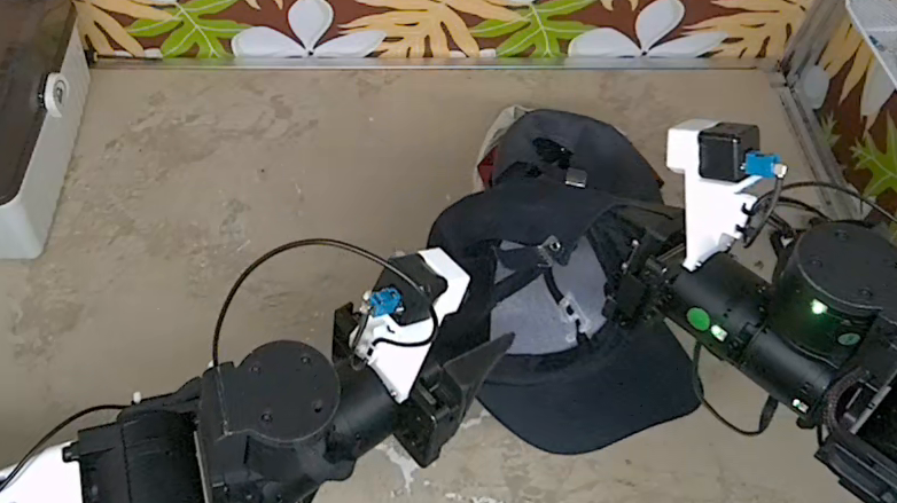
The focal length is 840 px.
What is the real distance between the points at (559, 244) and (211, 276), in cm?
52.3
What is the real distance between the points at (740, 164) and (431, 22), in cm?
74.8
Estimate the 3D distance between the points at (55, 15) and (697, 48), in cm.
92.2
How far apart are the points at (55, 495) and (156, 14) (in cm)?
84.6
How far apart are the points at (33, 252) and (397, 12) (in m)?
0.585
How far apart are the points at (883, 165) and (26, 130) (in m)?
1.063
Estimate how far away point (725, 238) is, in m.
0.538
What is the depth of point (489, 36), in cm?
124.6
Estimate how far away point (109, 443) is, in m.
0.481
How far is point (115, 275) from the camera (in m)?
1.012
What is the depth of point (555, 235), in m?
0.606
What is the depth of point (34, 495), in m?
0.460
